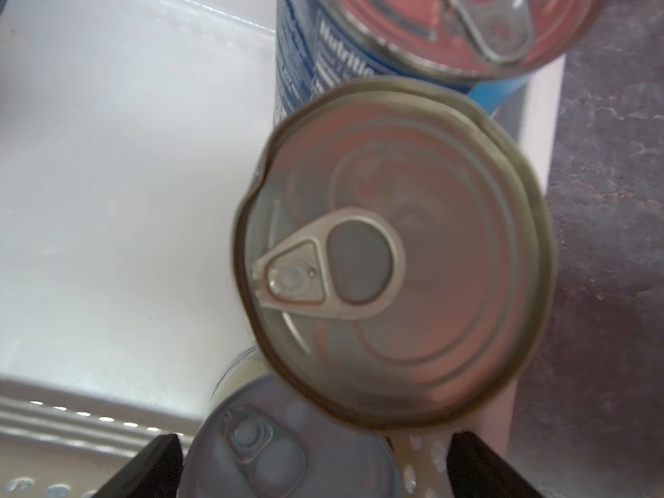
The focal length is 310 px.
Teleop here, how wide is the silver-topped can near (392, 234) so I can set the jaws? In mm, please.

Best guess: 73mm.

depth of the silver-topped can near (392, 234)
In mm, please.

71mm from the camera.

